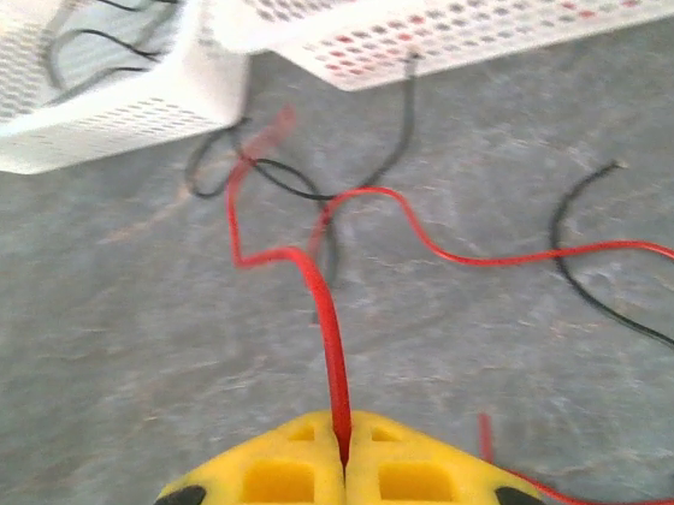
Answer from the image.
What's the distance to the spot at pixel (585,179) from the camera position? Its depth is about 26.0 cm.
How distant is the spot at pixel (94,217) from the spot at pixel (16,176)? approx 15.7 cm
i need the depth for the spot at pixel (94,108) 31.2 cm from the camera.
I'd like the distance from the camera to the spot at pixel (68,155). The depth is 44.8 cm.
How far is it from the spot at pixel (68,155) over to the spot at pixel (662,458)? Around 50.4 cm, point to point.
